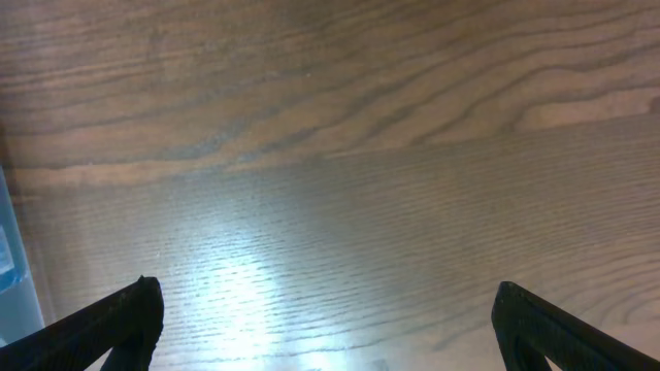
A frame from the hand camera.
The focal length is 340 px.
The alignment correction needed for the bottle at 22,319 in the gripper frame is 9 in left and 5 in down.
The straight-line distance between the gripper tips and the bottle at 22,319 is 12 in.
